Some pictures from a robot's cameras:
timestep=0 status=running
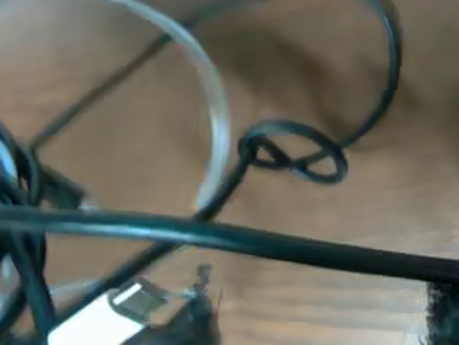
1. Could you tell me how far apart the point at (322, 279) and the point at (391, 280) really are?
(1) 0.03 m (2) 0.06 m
(1)
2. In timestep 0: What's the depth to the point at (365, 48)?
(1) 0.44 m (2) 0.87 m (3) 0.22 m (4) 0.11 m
(3)
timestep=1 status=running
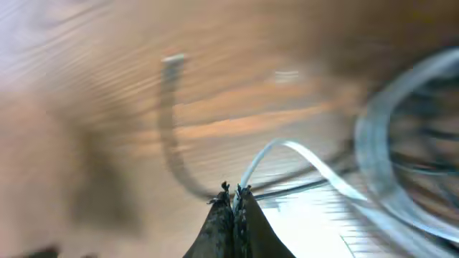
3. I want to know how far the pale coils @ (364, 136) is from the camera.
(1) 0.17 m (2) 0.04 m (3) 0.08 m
(1)
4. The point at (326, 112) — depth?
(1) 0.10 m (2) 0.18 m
(2)
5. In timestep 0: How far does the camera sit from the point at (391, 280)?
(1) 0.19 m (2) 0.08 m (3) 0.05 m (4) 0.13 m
(1)
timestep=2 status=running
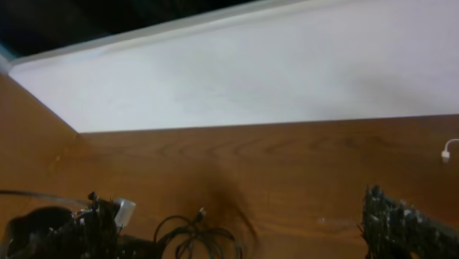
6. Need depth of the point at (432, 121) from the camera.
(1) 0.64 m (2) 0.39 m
(1)
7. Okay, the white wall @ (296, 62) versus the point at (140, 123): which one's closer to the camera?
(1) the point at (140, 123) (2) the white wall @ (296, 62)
(2)
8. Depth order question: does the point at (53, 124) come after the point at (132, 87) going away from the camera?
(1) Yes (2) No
(1)
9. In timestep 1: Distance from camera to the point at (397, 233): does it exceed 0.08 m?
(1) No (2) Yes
(2)
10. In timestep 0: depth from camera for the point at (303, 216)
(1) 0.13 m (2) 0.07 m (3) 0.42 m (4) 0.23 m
(4)
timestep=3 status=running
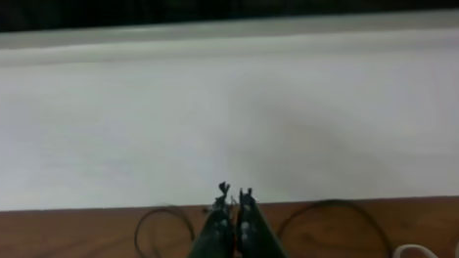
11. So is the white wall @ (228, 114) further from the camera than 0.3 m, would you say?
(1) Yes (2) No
(1)
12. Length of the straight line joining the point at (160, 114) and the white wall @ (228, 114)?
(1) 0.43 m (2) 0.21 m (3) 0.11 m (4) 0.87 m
(3)
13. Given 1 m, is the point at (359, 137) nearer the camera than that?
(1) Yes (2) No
(1)
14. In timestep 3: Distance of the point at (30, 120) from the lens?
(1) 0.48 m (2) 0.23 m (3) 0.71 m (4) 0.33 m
(1)
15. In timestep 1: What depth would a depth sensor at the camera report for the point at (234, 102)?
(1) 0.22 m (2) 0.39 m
(1)
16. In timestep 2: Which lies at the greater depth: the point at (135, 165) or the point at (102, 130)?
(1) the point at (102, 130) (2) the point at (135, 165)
(1)
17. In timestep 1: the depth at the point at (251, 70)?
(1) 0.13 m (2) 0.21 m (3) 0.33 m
(2)
